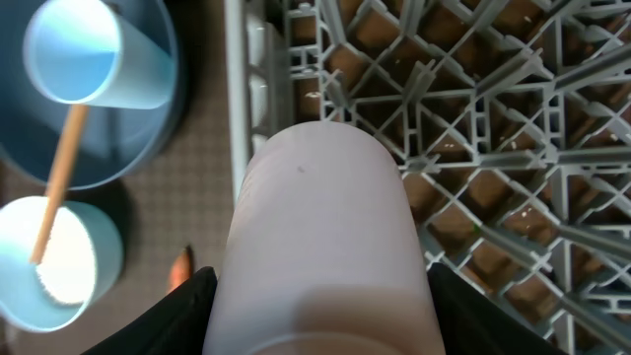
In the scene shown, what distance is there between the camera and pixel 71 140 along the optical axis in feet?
0.888

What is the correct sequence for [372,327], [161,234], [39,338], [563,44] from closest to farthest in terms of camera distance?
[372,327] < [563,44] < [161,234] < [39,338]

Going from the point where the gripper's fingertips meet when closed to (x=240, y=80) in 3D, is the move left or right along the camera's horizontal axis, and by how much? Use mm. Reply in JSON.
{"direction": "left", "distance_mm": 42}

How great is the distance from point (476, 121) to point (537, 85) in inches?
1.81

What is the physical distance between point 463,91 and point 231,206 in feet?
0.705

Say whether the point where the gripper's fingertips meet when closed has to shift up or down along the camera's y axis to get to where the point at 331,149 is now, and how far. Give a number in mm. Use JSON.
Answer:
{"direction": "up", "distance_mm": 44}

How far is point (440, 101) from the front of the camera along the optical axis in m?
0.247

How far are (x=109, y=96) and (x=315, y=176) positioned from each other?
0.201 m

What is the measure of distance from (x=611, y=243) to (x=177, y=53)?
13.63 inches

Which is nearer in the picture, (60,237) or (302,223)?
(302,223)

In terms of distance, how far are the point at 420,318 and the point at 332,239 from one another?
26 millimetres

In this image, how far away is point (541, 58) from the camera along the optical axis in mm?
225

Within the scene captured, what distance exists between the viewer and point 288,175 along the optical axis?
100mm

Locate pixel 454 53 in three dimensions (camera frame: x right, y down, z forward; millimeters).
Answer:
(106, -92, 239)

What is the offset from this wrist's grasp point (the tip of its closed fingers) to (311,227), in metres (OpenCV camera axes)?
(0.000, -0.022, -0.013)

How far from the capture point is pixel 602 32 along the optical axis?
21.4cm

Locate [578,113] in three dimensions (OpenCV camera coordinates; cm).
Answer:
(18.9, -4.4, 22.5)

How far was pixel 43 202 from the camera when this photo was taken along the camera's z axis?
0.282 metres

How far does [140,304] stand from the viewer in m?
0.313

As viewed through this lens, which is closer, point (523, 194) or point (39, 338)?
point (523, 194)

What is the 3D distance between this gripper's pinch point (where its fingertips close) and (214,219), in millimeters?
220

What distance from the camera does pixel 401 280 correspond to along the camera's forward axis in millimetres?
75

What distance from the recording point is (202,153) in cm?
29.7

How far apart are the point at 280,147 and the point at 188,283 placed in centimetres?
5.2

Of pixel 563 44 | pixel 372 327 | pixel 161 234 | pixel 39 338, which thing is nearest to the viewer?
pixel 372 327

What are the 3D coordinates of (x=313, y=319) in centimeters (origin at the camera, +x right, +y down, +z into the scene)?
(0.0, 3.0, 6.7)

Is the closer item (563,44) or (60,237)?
(563,44)
